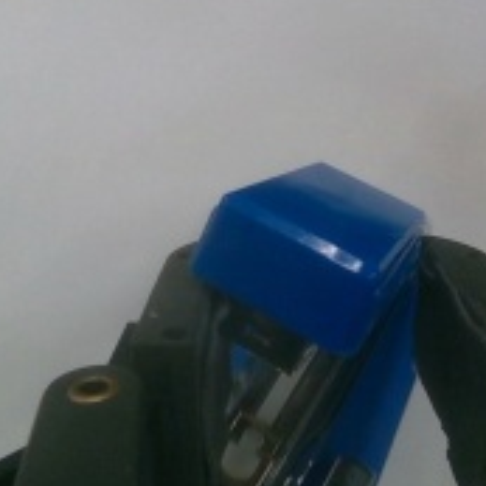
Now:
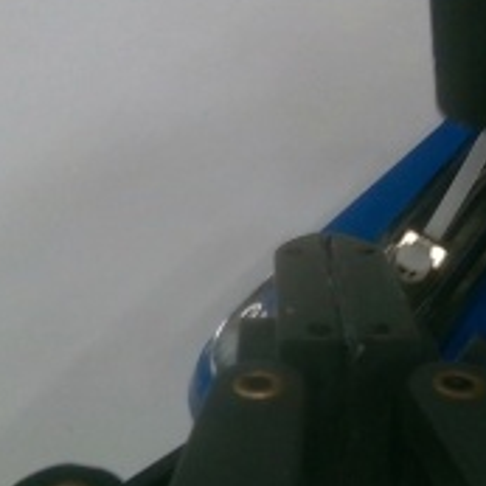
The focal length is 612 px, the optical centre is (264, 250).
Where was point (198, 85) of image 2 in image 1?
[62, 192]
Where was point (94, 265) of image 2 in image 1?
out of view
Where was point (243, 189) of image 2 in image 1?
[112, 305]
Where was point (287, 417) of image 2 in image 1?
on the gripper
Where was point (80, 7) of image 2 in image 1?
out of view
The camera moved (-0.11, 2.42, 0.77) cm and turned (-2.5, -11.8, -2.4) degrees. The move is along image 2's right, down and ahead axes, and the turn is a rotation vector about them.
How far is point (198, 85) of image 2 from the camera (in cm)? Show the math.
In image 1: (62, 192)
Lens distortion: small
Without the rotation = (62, 192) rotated by (2.5, 11.8, 2.4) degrees = (197, 162)
Parallax in y = 162 - 85 = 77 px
Pixels from centre = 162 - 250 = -88 px
Depth = (focal length × move down - pixels from centre × move ahead) / parallax = (612 × 2.42 - (-88) × 0.77) / 77 = (1481.04 - (-67.76)) / 77 = 1548.8 / 77 = 20.1 cm
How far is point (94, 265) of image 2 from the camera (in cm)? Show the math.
In image 1: out of view, so can't triangulate
Estimated depth ≈ 15.4 cm
